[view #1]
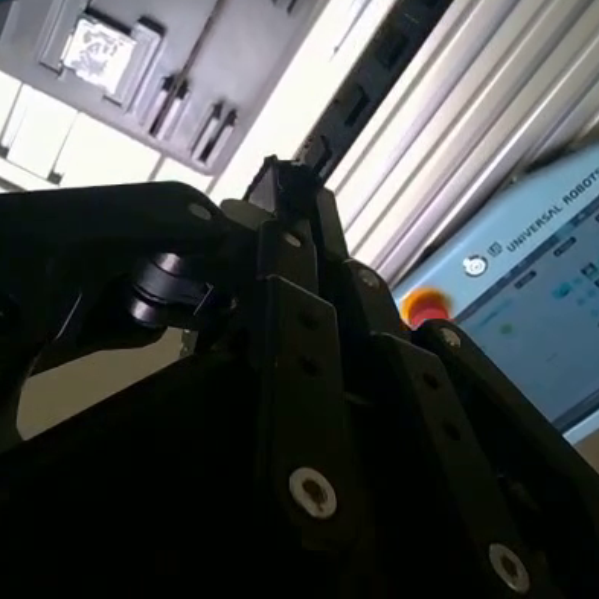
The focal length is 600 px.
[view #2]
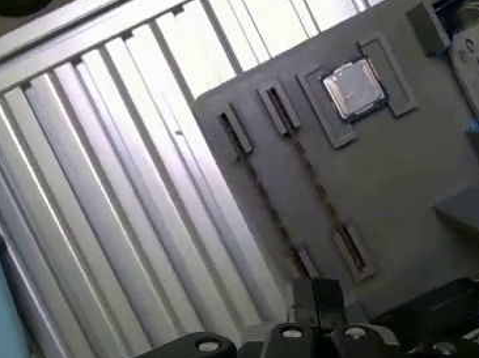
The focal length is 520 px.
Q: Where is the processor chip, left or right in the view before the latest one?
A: Left.
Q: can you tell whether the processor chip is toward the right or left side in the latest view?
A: Right.
